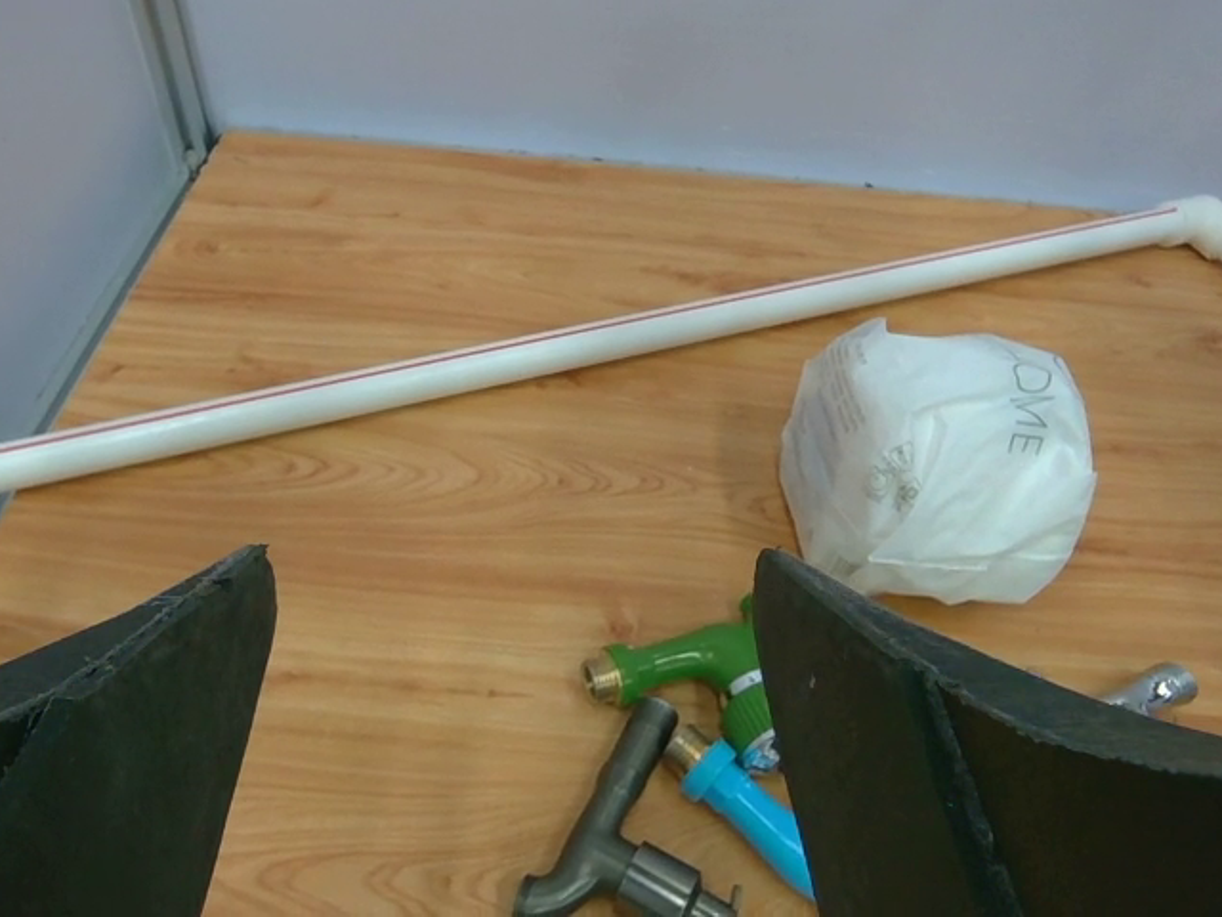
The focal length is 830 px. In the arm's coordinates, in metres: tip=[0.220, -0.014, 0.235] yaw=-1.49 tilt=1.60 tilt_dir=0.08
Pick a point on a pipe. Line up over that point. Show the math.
Pipe: pixel (699, 755)
Spot straight below the gripper: (491, 887)
Error right in the image ≈ 0.084 m
Error up in the image ≈ 0.046 m
Image right, in the arm's axes = (cos(yaw), sin(yaw)) = (cos(-1.49), sin(-1.49)) = (0.081, -0.997)
Image up, in the arm's axes = (-sin(yaw), cos(yaw)) = (0.997, 0.081)
Move = error right · image right + error up · image up = 0.084 · (0.081, -0.997) + 0.046 · (0.997, 0.081) = (0.053, -0.080) m
Target = tip + move = (0.220, -0.014) + (0.053, -0.080) = (0.273, -0.094) m
Distance to move = √(0.053² + (-0.080)²) = 0.096 m
Already lined up (within 0.02 m)? 0.096 ≥ 0.02, so no
